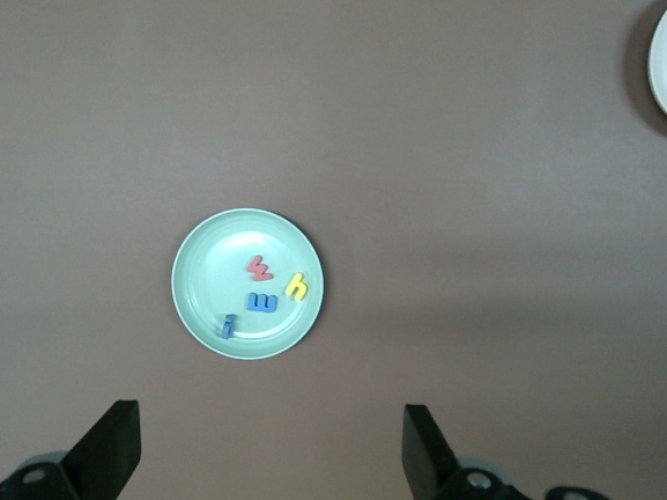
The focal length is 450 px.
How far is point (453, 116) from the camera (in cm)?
57.1
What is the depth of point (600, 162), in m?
0.57
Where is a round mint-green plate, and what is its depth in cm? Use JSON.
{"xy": [219, 270], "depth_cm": 60.6}
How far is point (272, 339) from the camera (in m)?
0.60
